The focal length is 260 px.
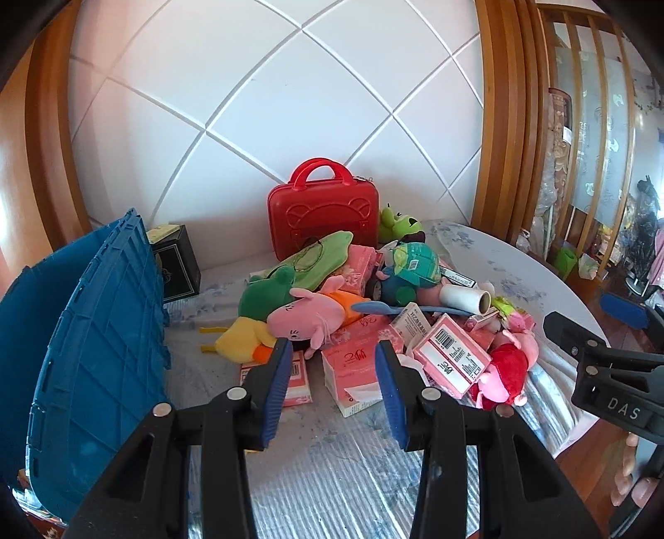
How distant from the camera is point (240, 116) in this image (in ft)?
1.905

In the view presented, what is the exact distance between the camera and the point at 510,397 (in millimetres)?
288

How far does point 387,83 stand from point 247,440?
0.880m

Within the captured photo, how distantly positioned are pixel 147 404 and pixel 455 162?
112.8 centimetres

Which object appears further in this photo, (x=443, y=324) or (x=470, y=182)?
(x=470, y=182)

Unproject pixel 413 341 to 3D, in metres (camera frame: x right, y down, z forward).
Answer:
(0.137, 0.113, 0.394)

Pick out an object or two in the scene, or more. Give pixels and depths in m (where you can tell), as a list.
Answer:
- cardboard roll (467, 299)
- blue crate (91, 353)
- black box (176, 261)
- red-dressed pig plush (504, 373): 0.301 m
- pink pig plush (307, 317): 0.378 m
- yellow duck plush (241, 342): 0.385 m

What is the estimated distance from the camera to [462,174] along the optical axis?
893 millimetres

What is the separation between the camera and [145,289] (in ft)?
1.197

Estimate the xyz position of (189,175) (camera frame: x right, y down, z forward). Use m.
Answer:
(-0.406, -0.281, 0.621)

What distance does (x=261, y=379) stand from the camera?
0.086m

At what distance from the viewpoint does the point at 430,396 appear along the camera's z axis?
74 millimetres

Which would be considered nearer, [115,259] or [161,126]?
[115,259]

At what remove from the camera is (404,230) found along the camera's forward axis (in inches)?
29.53

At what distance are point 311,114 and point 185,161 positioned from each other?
38.7 centimetres

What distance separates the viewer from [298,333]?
37.9cm

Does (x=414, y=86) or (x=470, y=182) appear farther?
(x=470, y=182)

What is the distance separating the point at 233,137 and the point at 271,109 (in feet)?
0.434
